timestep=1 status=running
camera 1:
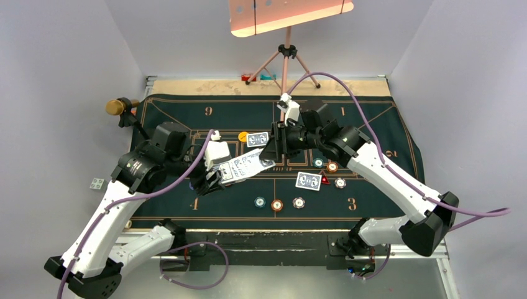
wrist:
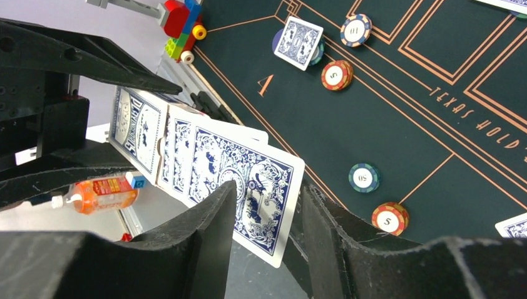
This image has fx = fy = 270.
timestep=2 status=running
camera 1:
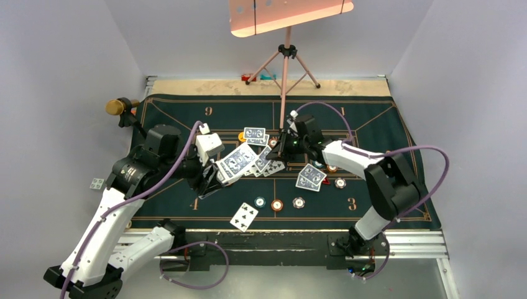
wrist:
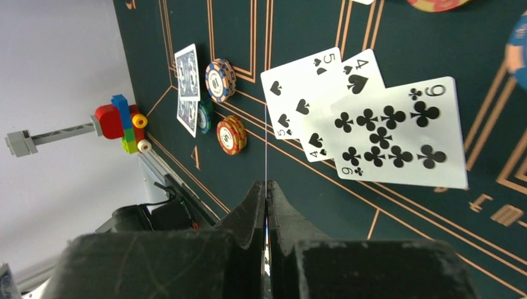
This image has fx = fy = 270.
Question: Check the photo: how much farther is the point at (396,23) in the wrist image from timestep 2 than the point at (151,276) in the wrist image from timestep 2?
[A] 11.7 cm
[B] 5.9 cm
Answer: [A]

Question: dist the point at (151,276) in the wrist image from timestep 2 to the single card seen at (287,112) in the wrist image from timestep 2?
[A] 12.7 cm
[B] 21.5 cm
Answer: [B]

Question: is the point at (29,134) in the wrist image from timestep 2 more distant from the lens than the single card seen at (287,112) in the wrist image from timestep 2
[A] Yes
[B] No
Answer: [A]

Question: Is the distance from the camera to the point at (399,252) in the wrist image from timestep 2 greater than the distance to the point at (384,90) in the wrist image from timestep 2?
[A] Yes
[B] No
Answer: [B]

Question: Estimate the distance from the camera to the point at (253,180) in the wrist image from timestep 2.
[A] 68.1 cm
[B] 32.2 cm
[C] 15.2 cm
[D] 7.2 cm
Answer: [B]

